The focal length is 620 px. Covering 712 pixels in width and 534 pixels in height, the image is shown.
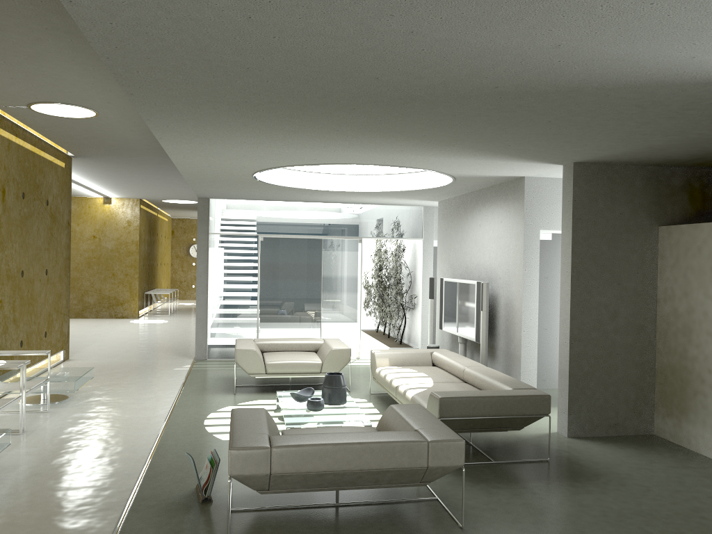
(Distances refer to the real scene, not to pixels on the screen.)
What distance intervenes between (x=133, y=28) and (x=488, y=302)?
550 cm

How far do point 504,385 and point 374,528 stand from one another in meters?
2.23

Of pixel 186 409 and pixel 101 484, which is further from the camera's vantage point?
pixel 186 409

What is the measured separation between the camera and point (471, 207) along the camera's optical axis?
8.69 m

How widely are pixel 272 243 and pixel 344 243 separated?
4.04 ft

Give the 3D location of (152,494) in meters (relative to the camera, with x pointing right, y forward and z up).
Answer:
(-1.46, 4.41, -1.62)

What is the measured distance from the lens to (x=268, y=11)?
8.22 feet

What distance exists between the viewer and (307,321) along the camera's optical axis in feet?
34.7

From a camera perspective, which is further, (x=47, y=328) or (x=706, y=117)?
(x=47, y=328)

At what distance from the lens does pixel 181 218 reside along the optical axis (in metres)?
24.8

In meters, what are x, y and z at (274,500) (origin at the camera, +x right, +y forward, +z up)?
(-0.57, 4.33, -1.64)

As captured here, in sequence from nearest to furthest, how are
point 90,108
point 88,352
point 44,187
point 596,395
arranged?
1. point 596,395
2. point 90,108
3. point 44,187
4. point 88,352

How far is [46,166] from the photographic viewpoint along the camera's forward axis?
881 cm

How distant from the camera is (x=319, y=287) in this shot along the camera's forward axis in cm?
1060

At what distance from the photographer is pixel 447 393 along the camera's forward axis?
5.28m

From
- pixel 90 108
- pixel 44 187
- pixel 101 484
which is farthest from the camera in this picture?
pixel 44 187

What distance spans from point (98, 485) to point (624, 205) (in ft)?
17.5

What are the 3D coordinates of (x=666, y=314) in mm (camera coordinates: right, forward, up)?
(3058, 6073, -469)

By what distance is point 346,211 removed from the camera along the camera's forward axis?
10713 mm

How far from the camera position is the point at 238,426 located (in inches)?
162

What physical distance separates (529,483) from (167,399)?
4437 millimetres

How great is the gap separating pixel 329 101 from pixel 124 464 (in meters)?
3.36

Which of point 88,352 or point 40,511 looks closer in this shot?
point 40,511
